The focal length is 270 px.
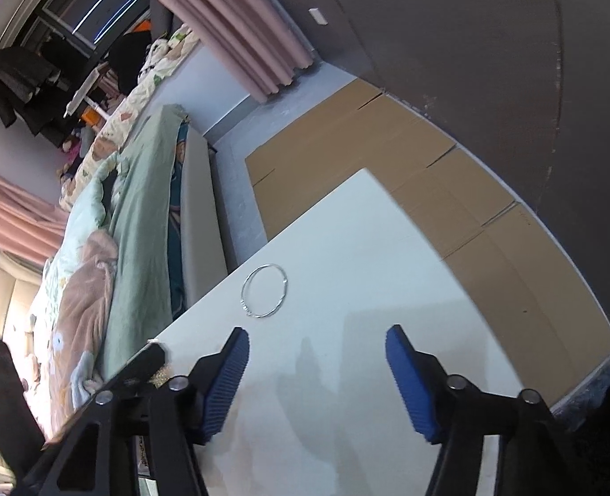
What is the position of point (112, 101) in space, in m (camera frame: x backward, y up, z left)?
(-1.625, 1.246, 1.634)

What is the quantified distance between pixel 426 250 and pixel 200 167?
116.7 cm

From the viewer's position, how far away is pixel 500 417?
0.175 ft

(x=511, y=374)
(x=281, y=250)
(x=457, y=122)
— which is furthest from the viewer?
(x=457, y=122)

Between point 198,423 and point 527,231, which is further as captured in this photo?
point 527,231

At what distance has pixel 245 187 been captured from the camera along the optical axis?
1178mm

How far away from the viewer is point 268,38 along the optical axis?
1129 millimetres

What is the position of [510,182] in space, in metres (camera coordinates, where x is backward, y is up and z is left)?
(-0.538, 0.174, -0.521)

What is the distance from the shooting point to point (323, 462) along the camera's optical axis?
0.504 feet

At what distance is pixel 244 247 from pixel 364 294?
2.823 ft

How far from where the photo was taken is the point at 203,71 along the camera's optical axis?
4.103 feet

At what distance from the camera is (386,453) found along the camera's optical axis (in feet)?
0.444

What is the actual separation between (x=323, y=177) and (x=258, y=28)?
3.133 ft

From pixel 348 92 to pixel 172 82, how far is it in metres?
0.994

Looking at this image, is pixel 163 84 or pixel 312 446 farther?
pixel 163 84

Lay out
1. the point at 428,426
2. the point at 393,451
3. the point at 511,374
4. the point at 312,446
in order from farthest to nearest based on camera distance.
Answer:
1. the point at 312,446
2. the point at 393,451
3. the point at 511,374
4. the point at 428,426

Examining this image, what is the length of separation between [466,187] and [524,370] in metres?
0.480

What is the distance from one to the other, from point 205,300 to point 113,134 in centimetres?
164.7

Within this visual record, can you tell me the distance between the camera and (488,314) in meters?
0.485

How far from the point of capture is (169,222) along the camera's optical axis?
74.1 centimetres

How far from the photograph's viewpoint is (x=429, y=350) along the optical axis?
151 millimetres

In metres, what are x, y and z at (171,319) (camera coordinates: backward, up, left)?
(-0.511, -0.146, 0.281)

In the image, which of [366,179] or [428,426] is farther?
[366,179]
